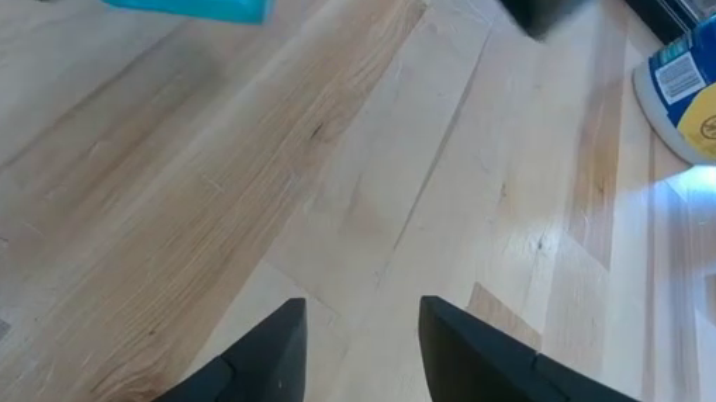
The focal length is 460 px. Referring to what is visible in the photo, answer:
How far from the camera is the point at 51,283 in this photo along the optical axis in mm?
116

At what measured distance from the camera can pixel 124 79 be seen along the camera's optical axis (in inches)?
6.03

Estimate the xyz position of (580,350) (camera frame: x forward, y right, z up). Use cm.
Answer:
(23.2, 11.1, -7.6)

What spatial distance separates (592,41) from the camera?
1.357ft

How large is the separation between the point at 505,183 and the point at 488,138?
0.028 m

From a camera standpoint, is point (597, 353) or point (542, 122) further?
point (542, 122)

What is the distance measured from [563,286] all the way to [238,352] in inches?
8.51

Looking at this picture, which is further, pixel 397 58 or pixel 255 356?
pixel 397 58

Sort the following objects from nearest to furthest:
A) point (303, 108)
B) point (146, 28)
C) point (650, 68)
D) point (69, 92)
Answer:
1. point (69, 92)
2. point (146, 28)
3. point (303, 108)
4. point (650, 68)

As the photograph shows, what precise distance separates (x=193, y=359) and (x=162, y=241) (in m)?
0.038

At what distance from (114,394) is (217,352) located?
0.099 feet

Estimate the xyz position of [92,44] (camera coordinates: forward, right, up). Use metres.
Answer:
(0.152, -0.091, 0.054)

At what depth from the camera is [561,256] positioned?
0.256m

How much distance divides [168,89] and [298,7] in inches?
3.42

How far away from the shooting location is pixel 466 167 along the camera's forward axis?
0.240 metres

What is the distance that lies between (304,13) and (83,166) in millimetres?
129

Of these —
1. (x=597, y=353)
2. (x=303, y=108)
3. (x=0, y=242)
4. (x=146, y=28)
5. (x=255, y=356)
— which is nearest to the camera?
(x=255, y=356)

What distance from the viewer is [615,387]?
23.6 centimetres

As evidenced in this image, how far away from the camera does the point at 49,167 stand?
0.420 ft

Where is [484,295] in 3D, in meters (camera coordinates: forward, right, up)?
(0.209, 0.057, -0.043)

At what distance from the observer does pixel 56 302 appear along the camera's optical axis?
115 millimetres

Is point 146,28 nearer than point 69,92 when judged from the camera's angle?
No

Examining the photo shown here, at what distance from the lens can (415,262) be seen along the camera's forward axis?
0.194 m
